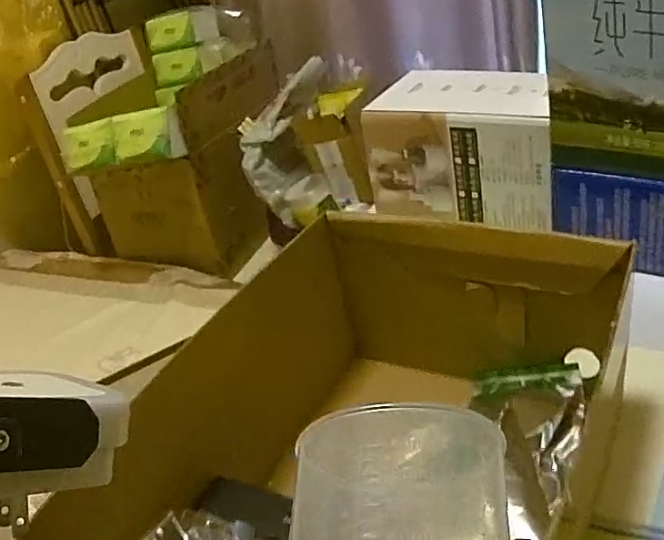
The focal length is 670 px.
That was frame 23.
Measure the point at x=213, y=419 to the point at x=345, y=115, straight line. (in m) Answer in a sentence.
That's roughly 0.89 m.
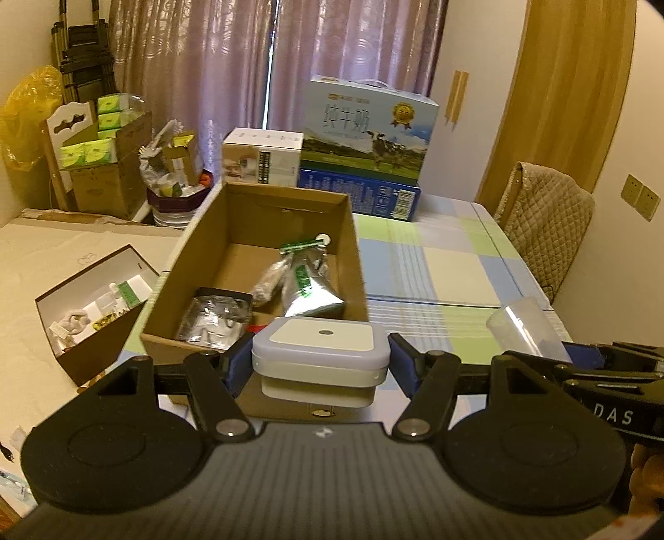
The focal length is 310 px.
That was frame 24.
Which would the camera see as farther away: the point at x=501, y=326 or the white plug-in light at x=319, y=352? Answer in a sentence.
The point at x=501, y=326 is farther.
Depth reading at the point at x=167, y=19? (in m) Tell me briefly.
About 1.15 m.
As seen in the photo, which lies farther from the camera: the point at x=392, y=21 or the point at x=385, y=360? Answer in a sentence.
The point at x=392, y=21 is the more distant one.
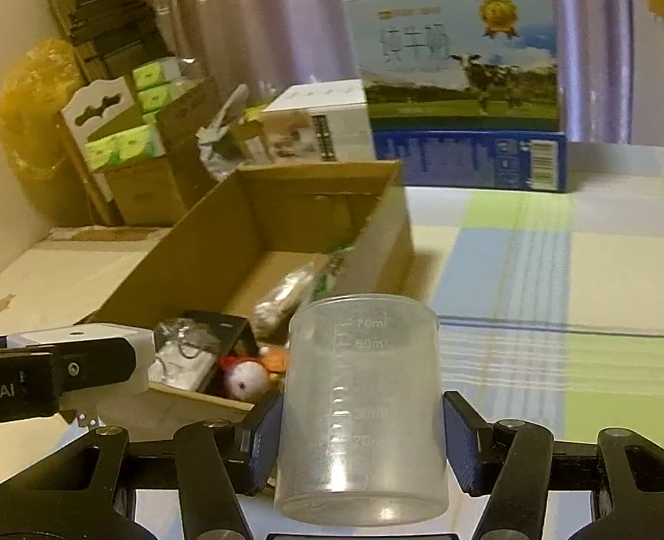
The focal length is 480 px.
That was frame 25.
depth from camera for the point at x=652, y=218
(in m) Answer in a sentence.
Its depth is about 0.54 m.
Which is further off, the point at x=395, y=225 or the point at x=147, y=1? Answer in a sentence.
It would be the point at x=147, y=1.
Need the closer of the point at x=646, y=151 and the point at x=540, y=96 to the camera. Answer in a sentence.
It looks like the point at x=540, y=96 is nearer.
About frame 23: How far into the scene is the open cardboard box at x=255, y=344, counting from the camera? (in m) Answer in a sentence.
It's 0.42 m away.
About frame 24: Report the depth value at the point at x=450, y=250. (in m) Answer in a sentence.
It's roughly 0.67 m from the lens.
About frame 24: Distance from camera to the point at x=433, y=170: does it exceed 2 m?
No
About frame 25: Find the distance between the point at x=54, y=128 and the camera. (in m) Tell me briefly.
Depth: 1.40 m.
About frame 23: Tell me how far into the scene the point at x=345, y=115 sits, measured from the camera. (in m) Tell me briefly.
Looks like 1.20 m.
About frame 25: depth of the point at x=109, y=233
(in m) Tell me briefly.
Maybe 1.50 m.
